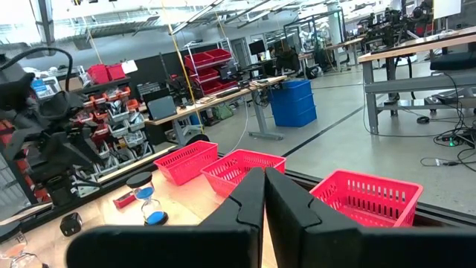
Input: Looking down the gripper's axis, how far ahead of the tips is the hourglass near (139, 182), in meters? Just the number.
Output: 0.271
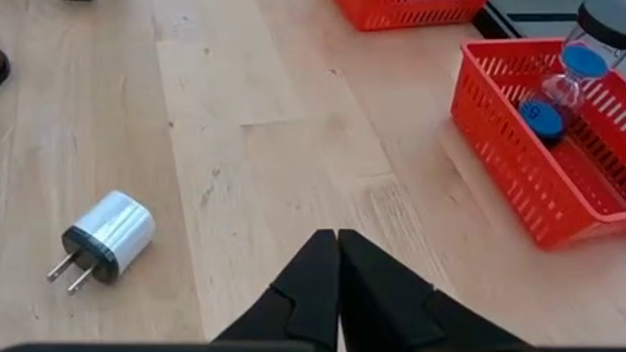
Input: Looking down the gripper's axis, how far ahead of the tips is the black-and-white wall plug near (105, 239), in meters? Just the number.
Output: 0.098
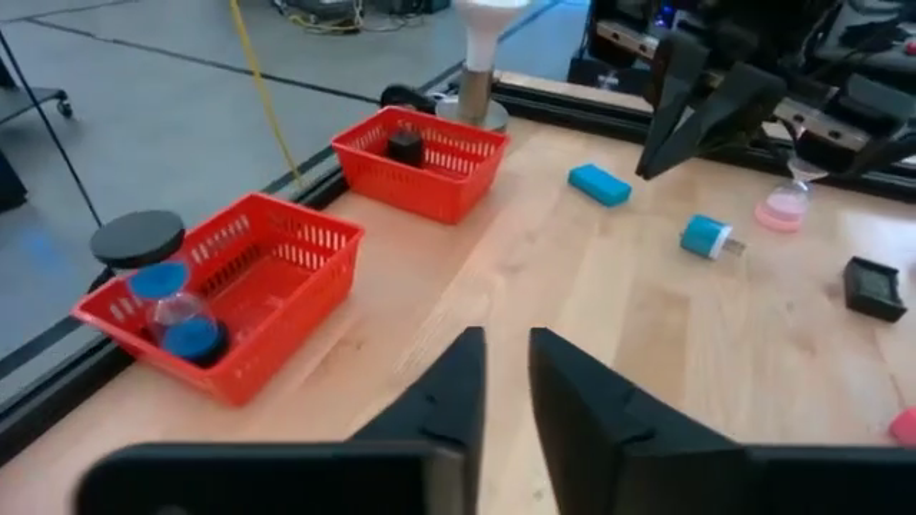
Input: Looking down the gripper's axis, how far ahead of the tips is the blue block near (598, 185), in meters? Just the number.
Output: 0.392
